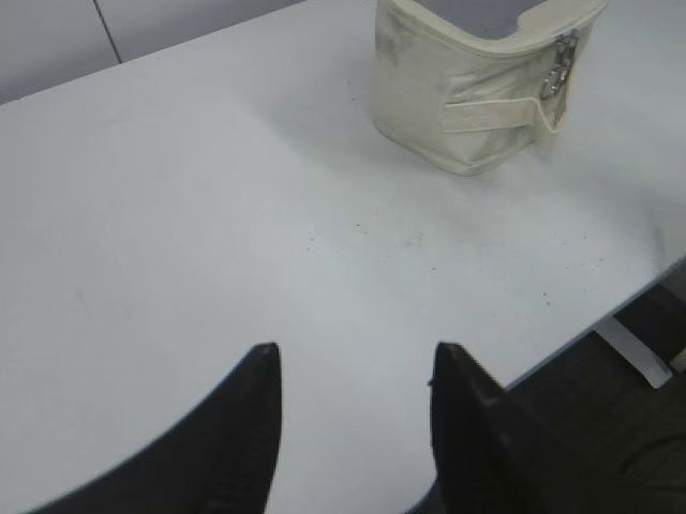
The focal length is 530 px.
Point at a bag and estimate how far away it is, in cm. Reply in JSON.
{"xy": [473, 72], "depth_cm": 38.8}
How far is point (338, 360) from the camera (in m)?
0.385
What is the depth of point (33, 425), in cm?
36.0
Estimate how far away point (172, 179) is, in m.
0.508
